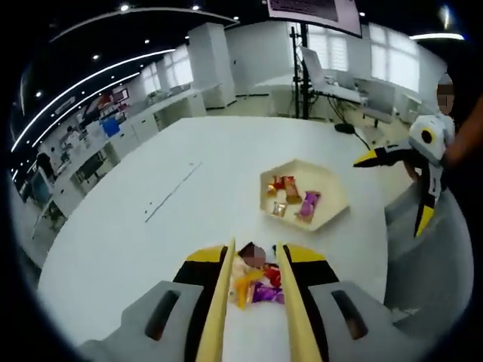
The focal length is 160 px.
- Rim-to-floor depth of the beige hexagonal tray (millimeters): 26
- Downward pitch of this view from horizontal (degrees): 40
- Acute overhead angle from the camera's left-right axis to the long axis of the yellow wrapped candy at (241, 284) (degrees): 58
